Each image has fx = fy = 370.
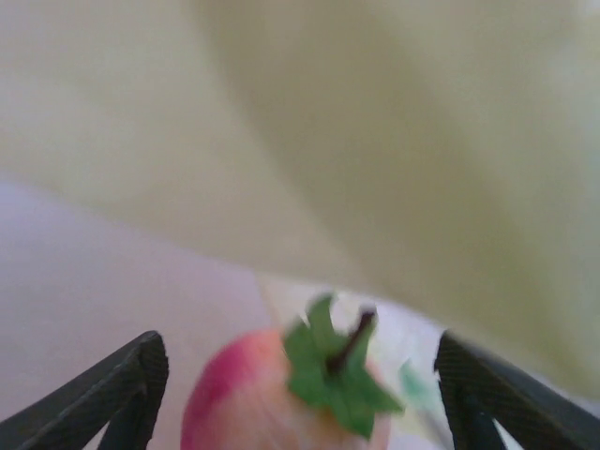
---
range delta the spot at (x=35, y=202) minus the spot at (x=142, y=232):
-1.0 inches.
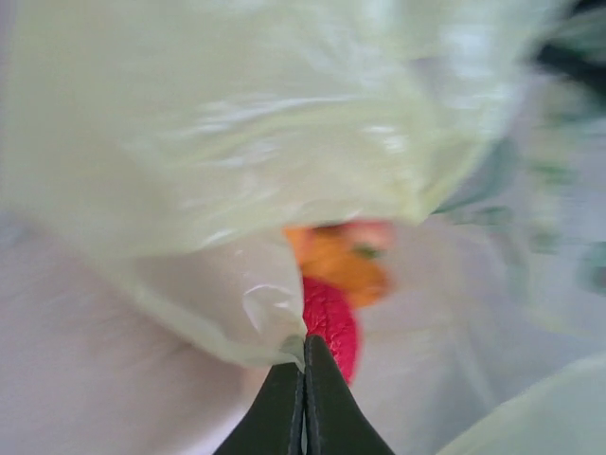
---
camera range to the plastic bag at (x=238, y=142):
10.4 inches.
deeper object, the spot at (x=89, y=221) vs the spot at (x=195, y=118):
The spot at (x=195, y=118).
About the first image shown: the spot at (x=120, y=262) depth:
7.0 inches.
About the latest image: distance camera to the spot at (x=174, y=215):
9.3 inches.
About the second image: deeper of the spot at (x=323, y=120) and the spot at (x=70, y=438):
The spot at (x=323, y=120).
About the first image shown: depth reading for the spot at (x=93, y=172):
7.4 inches.
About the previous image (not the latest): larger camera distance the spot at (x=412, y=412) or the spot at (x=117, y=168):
The spot at (x=412, y=412).
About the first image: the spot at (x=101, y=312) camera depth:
6.5 inches.
